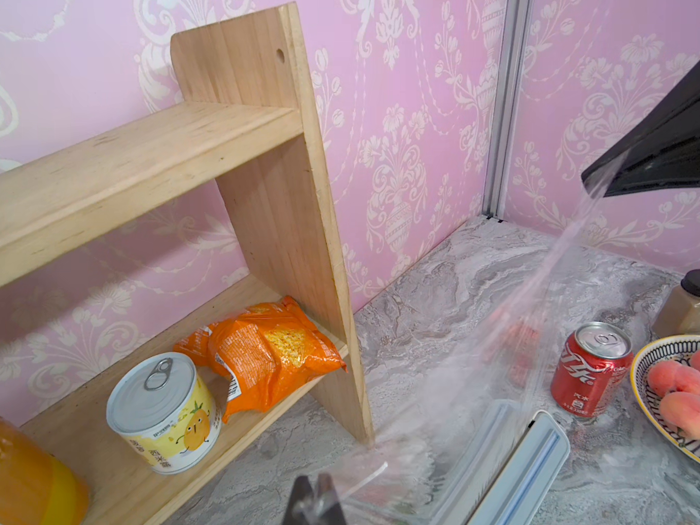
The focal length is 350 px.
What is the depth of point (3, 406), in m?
0.39
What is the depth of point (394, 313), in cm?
67.9
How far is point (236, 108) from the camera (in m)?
0.27
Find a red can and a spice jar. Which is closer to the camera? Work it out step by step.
Red can: at (597, 356), depth: about 40.3 cm
Spice jar: at (693, 307), depth: about 46.2 cm
Comparison: 40.3 < 46.2
Closer: red can
